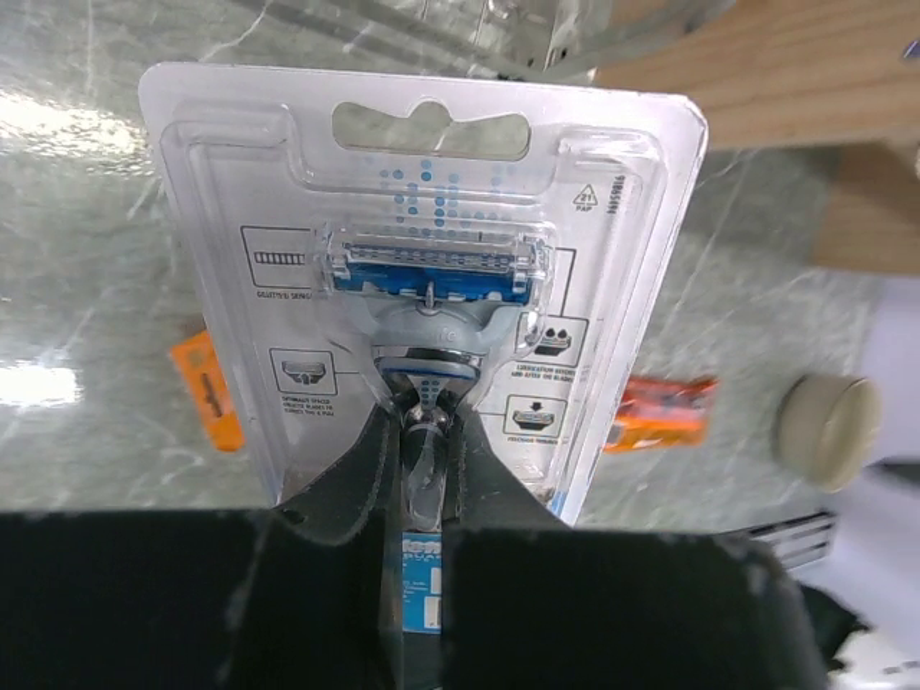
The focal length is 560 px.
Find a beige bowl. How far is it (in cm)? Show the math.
Position in the image: (828, 413)
Edge pixels: (803, 475), (851, 377)
Span in the image = sqrt((851 - 803)^2 + (475 - 377)^2) = 109 px
Actual span: about 12.9 cm
Depth = focal length * actual span / span in the image = 560 * 12.9 / 109 = 66.3 cm
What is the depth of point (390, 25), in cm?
33.1
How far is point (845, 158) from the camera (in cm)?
62.5
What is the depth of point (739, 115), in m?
0.320
